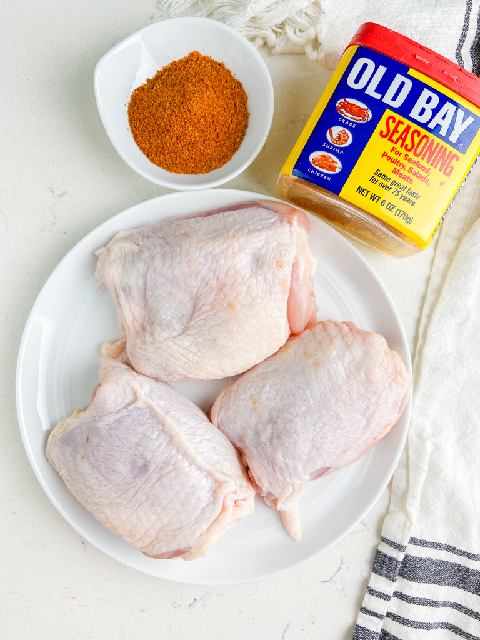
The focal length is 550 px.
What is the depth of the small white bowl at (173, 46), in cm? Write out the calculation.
Opposite edges: (95, 100), (273, 100)
Real span: about 10.9 cm
Span in the image = 273 - 95 = 178 px
Depth = focal length * real span / span in the image = 550 * 10.9 / 178 = 33.7 cm
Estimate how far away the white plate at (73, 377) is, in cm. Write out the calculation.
Opposite edges: (17, 370), (411, 370)
Real span: about 25.0 cm
Span in the image = 411 - 17 = 394 px
Depth = focal length * real span / span in the image = 550 * 25.0 / 394 = 34.9 cm
